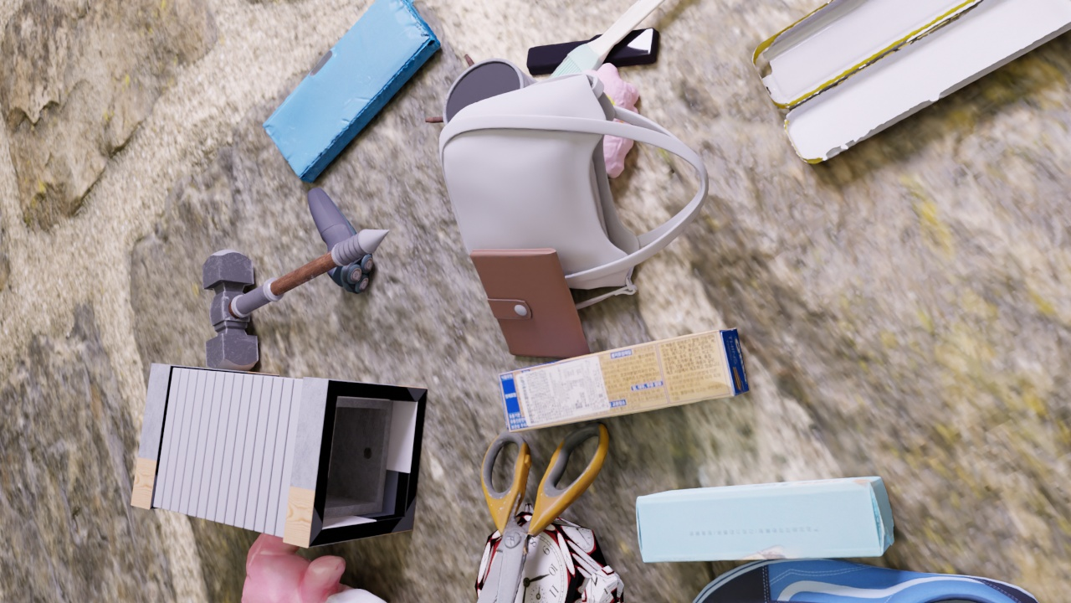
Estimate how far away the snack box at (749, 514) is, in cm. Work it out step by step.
Edge pixels: (637, 531), (893, 515)
True span parallel to the image plane ~ 19.1 cm
Span in pixels = sqrt((893 - 637)**2 + (531 - 515)**2) = 256 px
Focal length ~ 770 px
Depth = focal length * true span / span in pixels = 770 * 19.1 / 256 = 57.4 cm
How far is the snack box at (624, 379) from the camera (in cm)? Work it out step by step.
Edge pixels: (502, 400), (743, 359)
True span parallel to the image plane ~ 20.7 cm
Span in pixels = sqrt((743 - 502)**2 + (400 - 359)**2) = 244 px
Depth = focal length * true span / span in pixels = 770 * 20.7 / 244 = 65.3 cm
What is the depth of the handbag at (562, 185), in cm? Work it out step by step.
Edge pixels: (444, 182), (708, 182)
True span parallel to the image plane ~ 22.9 cm
Span in pixels = 708 - 444 = 264 px
Depth = focal length * true span / span in pixels = 770 * 22.9 / 264 = 66.8 cm
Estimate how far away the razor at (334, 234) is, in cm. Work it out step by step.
Edge pixels: (307, 192), (367, 287)
True span parallel to the image plane ~ 12.5 cm
Span in pixels = sqrt((367 - 307)**2 + (287 - 192)**2) = 112 px
Depth = focal length * true span / span in pixels = 770 * 12.5 / 112 = 85.9 cm
